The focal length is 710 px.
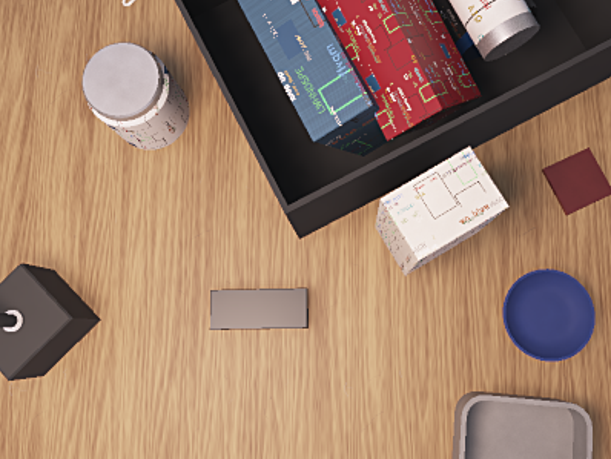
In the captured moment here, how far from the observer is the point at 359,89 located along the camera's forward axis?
626 mm

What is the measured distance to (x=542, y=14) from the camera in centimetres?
80.7

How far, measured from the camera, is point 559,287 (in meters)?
0.757

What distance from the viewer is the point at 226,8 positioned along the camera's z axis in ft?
2.736

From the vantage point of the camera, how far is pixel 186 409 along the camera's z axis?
30.45 inches

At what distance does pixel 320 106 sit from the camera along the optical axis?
2.099 feet

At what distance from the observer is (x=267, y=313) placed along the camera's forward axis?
0.760 m
